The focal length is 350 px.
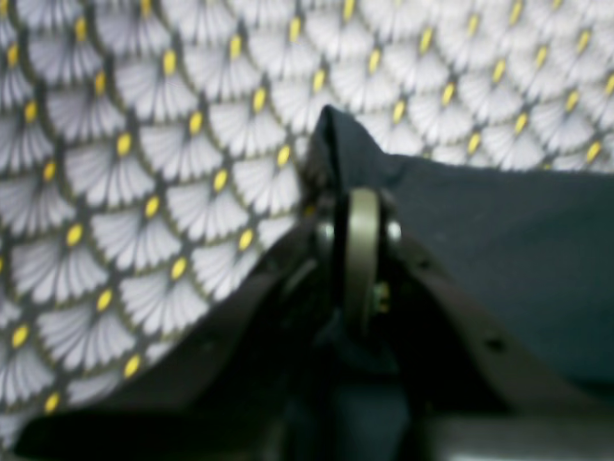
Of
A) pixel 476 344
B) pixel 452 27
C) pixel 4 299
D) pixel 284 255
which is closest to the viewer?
pixel 476 344

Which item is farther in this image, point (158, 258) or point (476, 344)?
point (158, 258)

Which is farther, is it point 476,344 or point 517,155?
point 517,155

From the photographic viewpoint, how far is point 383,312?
10.2 cm

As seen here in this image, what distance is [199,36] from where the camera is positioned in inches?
6.13

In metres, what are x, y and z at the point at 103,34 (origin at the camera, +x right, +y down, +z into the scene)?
(-0.083, -0.080, 0.153)

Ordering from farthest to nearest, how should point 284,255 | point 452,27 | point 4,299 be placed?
point 452,27 > point 4,299 > point 284,255

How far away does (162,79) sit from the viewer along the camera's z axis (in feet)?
0.50

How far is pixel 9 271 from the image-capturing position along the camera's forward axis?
139mm

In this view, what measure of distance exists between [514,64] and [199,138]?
152mm

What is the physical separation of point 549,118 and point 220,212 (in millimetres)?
161

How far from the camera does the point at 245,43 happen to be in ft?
0.52

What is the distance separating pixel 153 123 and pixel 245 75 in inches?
1.70

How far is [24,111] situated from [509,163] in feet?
0.66

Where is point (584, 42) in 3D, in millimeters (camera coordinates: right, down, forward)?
(143, -97, 163)

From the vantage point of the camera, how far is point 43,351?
0.14m

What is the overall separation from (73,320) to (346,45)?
0.520 feet

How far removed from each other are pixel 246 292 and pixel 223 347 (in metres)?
0.02

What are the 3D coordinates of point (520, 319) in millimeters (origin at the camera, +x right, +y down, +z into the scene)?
(92, 39, 140)

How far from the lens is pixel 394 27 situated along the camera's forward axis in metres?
0.16

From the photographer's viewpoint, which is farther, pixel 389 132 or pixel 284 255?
pixel 389 132

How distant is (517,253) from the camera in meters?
0.14

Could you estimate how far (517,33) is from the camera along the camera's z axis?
0.533 ft
